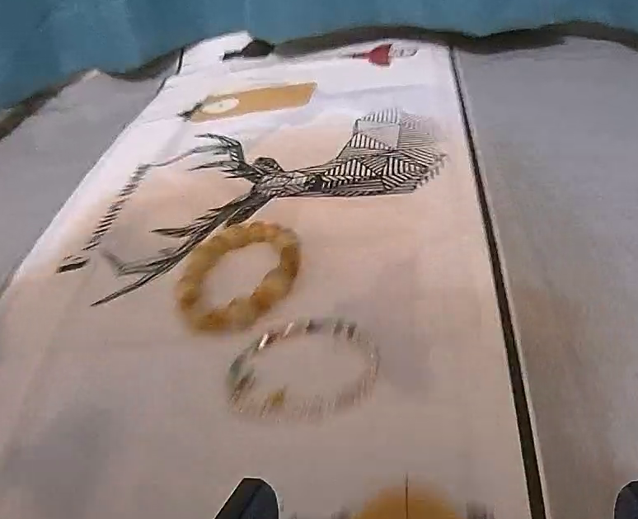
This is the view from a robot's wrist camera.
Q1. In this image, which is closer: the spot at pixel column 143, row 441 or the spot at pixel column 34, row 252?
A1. the spot at pixel column 143, row 441

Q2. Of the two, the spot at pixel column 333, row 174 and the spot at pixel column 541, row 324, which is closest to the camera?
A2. the spot at pixel column 541, row 324

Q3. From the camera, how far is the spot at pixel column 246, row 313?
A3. 9.3 in

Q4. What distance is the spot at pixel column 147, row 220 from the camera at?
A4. 12.6 in

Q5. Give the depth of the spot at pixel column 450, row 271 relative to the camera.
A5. 9.1 in

